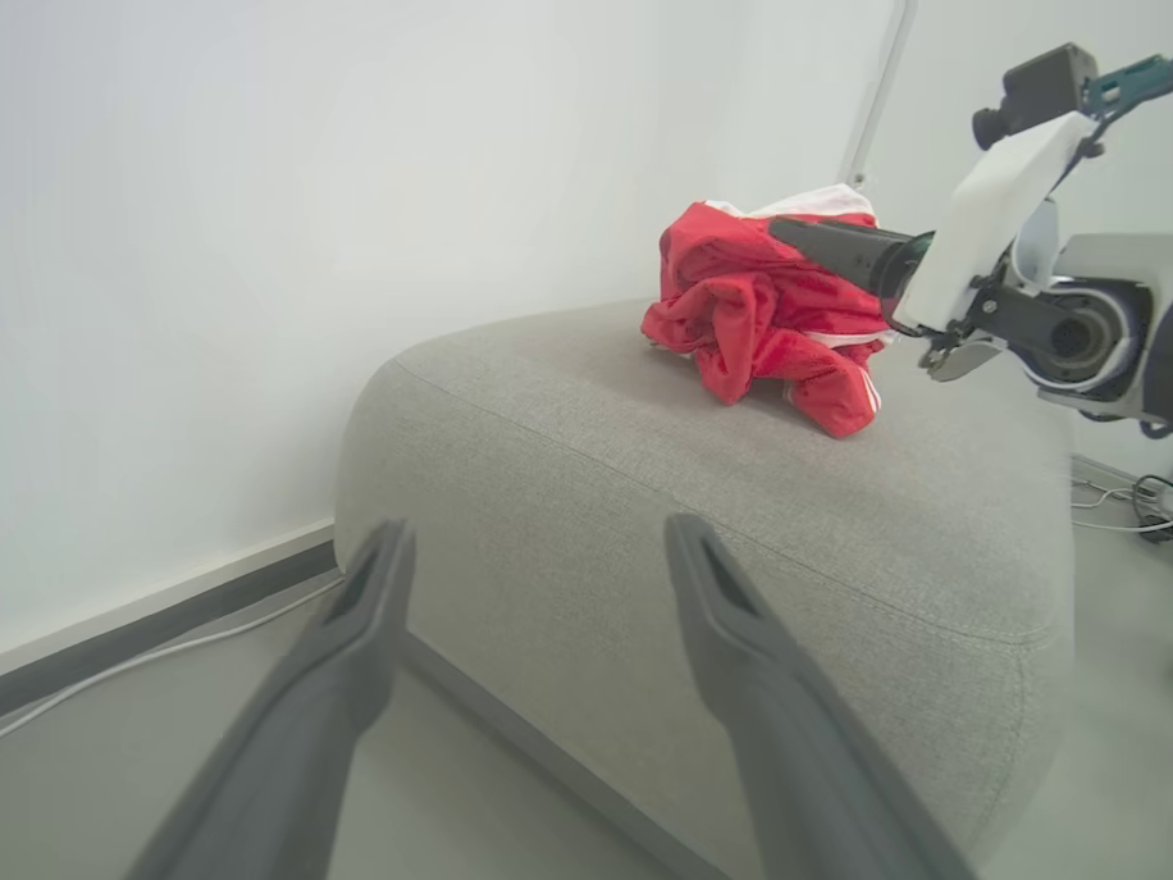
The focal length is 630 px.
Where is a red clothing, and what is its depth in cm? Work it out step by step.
Location: (770, 318)
Edges: (664, 233), (873, 414)
Span in pixels = √((873 - 664)² + (414 - 233)²) = 276 px
Real span ≈ 19.7 cm
Distance = focal length × real span / span in pixels = 630 × 19.7 / 276 = 45.0 cm
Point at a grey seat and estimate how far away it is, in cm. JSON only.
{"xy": [542, 433], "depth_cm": 44.5}
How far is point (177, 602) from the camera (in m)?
0.629
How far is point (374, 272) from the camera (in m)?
0.652
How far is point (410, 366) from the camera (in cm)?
53.2
